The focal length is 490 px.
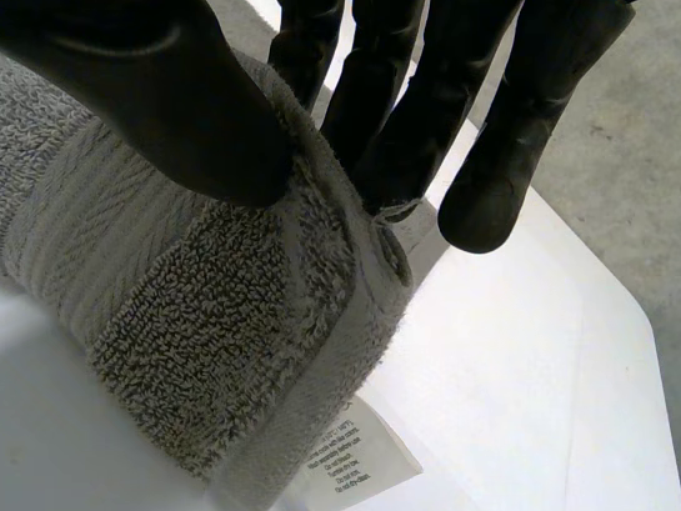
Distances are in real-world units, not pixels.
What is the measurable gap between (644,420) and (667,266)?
295 mm

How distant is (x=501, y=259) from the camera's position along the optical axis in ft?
1.465

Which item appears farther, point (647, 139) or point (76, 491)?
point (647, 139)

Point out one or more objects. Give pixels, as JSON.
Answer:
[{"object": "white care label", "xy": [356, 455]}]

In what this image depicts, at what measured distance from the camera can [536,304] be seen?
1.437ft

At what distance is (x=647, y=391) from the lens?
503 millimetres

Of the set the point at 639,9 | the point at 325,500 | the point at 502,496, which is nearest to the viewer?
the point at 325,500

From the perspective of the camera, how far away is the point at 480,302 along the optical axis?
36.7cm

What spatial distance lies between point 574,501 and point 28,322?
31.0cm

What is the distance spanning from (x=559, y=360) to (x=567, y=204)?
0.352m

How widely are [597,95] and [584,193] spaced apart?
126 mm

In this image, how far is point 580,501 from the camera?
0.306 m

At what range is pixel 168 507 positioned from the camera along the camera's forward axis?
152 millimetres

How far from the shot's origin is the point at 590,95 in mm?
630

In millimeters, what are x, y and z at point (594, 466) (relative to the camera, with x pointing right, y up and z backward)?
(173, -145, -342)

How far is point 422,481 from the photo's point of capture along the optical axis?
228 millimetres

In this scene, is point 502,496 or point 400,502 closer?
point 400,502

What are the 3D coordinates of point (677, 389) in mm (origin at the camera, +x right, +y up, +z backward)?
(475, -188, -708)
